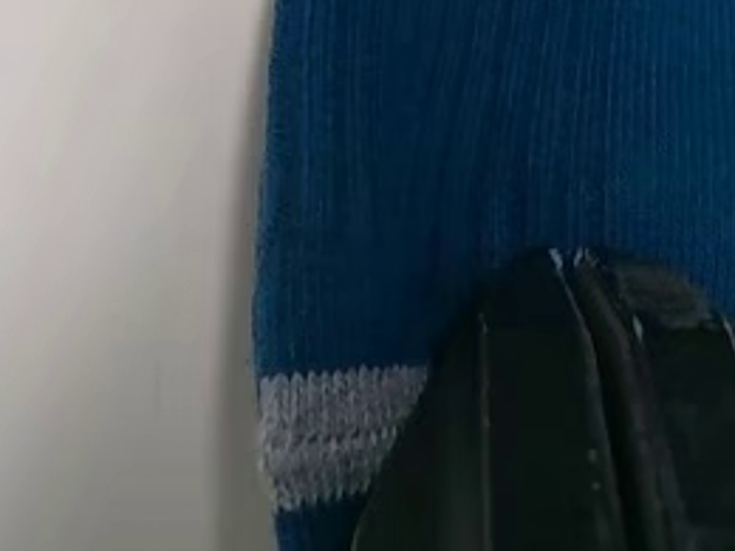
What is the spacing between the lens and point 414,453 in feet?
0.233

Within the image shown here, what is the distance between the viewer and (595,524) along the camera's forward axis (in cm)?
6.2

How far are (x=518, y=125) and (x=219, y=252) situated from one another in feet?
0.102

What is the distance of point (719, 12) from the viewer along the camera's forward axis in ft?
0.344

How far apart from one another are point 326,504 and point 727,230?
0.139 ft

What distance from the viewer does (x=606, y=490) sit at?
2.48 inches

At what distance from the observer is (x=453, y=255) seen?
0.090 metres

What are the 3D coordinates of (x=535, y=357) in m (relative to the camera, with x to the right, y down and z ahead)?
(0.011, 0.005, 0.071)

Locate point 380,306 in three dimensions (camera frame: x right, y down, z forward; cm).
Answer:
(0.1, 0.2, 8.8)

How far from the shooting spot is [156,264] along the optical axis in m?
0.107

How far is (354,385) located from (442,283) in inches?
0.42

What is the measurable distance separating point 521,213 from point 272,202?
0.021m

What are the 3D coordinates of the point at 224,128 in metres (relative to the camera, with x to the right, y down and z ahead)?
(-0.014, -0.015, 0.111)

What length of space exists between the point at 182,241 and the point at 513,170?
0.033m

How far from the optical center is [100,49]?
11.4 cm

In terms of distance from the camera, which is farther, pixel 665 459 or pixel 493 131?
pixel 493 131

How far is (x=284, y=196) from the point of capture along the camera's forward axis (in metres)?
0.092

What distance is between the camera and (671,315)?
7.4 cm

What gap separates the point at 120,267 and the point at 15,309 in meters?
0.010
